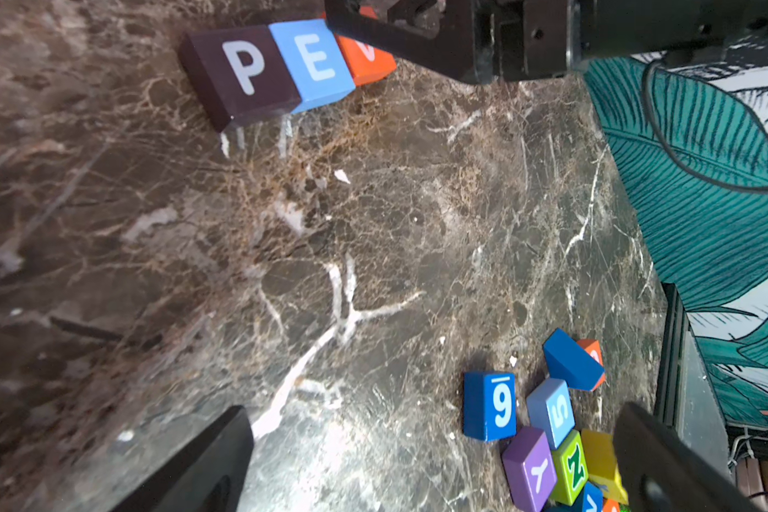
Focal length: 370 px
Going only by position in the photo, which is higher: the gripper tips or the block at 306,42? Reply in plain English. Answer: The block at 306,42 is higher in the photo.
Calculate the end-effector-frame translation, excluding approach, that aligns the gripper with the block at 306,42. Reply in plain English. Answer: Go 0.051 m to the left and 0.078 m up.
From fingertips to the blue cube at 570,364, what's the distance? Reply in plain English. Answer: I'd put it at 0.198 m.
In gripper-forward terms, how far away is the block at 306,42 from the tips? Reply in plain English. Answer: About 0.103 m, forward only.
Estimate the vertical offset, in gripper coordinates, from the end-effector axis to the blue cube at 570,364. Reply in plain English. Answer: For the arm to point straight at the blue cube at 570,364, its up/down shift in the gripper's frame is 0.118 m down.
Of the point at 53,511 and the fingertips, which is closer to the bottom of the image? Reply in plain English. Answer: The point at 53,511 is nearer the bottom of the image than the fingertips.
